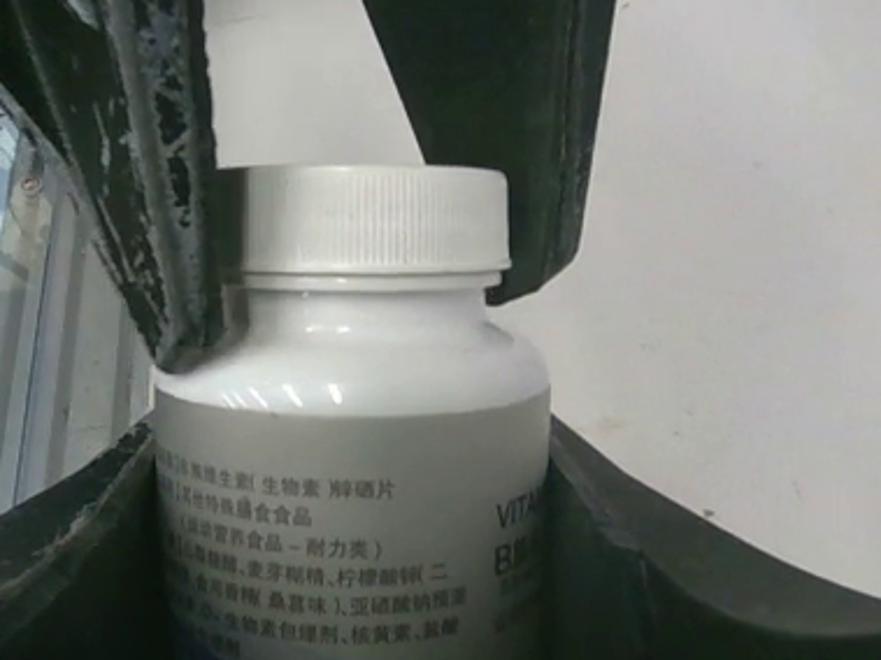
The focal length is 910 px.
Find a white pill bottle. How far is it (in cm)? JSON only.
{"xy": [349, 565], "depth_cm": 9.5}
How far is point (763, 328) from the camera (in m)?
0.397
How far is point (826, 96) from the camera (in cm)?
46.4
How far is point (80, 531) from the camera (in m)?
0.091
